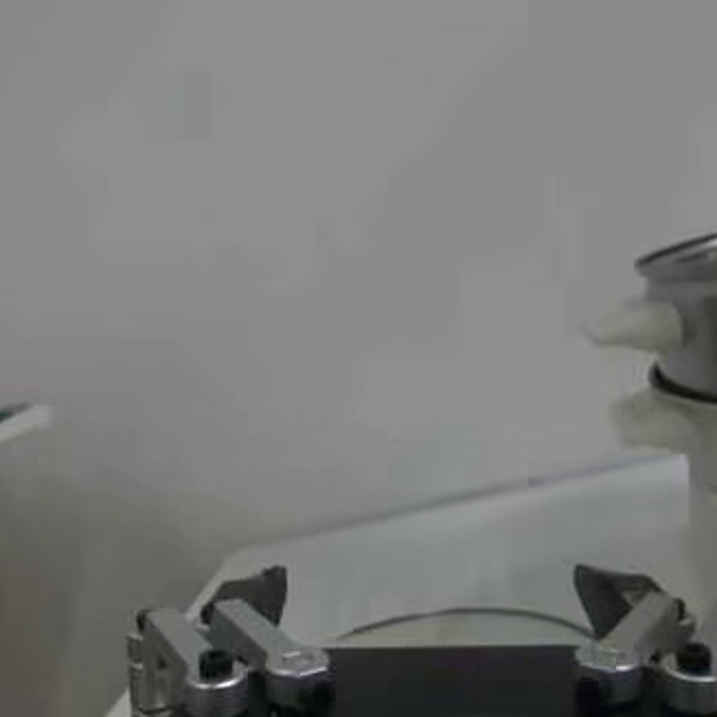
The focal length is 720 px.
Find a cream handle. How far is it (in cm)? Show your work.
Pixel: (643, 325)
Edges: (600, 319), (683, 330)
Size in pixels = sqrt((683 - 600)**2 + (330 - 319)**2) = 84 px
True size ~ 4.5 cm
Distance from the camera = focal length * true size / size in pixels = 720 * 4.5 / 84 = 38.6 cm
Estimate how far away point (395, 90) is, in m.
0.69
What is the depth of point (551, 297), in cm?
71.4
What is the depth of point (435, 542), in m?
0.67
